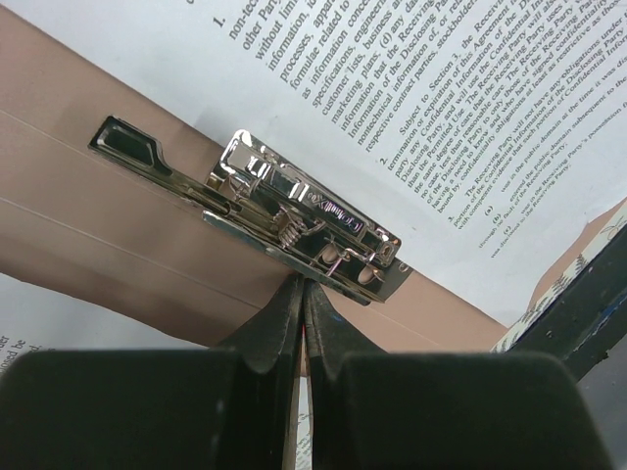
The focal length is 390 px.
deeper of the spot at [438, 74] and the spot at [580, 84]: spot at [580, 84]
farther one between the spot at [82, 136] and the spot at [335, 130]: spot at [335, 130]
depth of the spot at [182, 312] (millimetres): 139
distance the spot at [335, 130] to the spot at [182, 312] (millimetres): 84
the spot at [382, 104] z distance from camera (millimetres): 131
